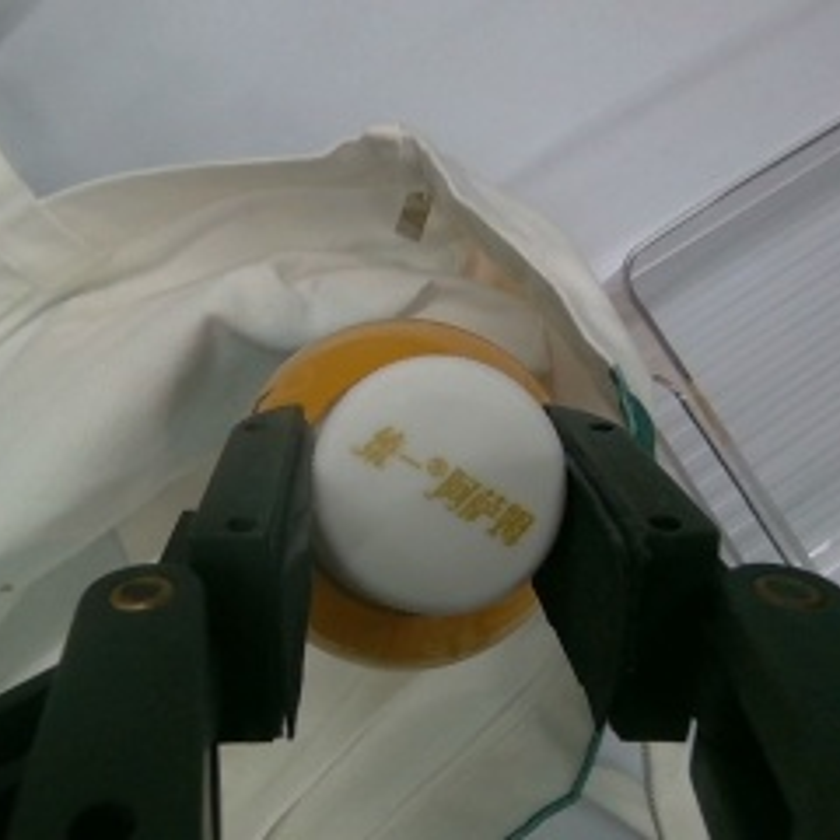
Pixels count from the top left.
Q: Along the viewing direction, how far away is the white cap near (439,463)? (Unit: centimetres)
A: 9.0
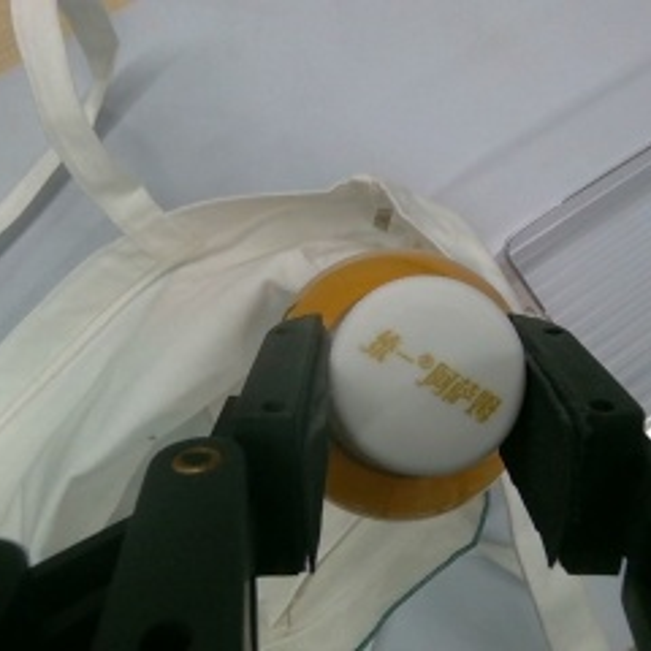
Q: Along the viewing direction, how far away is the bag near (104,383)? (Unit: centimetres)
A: 27.2
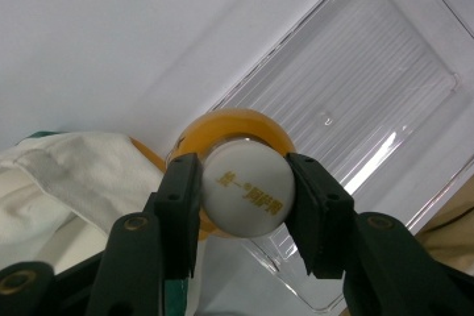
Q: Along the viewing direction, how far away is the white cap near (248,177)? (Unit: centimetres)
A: 9.0
